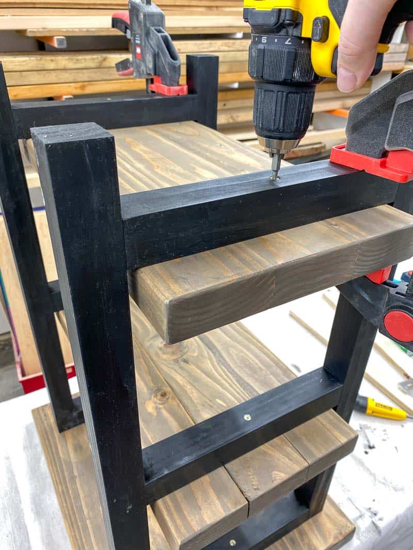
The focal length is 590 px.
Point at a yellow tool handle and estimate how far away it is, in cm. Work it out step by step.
Position in the image: (384, 411)
Edge pixels: (367, 405), (407, 417)
Span in pixels = √((407 - 367)² + (417 - 405)²) = 42 px
Real span ≈ 6.9 cm
Distance from the camera = focal length × real span / span in pixels = 590 × 6.9 / 42 = 96.9 cm
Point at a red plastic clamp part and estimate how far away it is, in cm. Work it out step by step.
Position in the image: (167, 88)
Edge pixels: (149, 84), (187, 92)
Span in pixels = √((187 - 149)² + (92 - 84)²) = 39 px
Real span ≈ 5.5 cm
Distance from the camera = focal length × real span / span in pixels = 590 × 5.5 / 39 = 83.2 cm
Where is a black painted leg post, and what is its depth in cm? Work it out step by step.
Position in the image: (349, 373)
Edge pixels: (314, 514), (355, 309)
Span in pixels = √((355 - 314)² + (514 - 309)²) = 209 px
Real span ≈ 26.4 cm
Distance from the camera = focal length × real span / span in pixels = 590 × 26.4 / 209 = 74.5 cm
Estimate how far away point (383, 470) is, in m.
0.929
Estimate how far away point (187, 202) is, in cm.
51.7
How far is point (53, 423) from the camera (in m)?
1.008
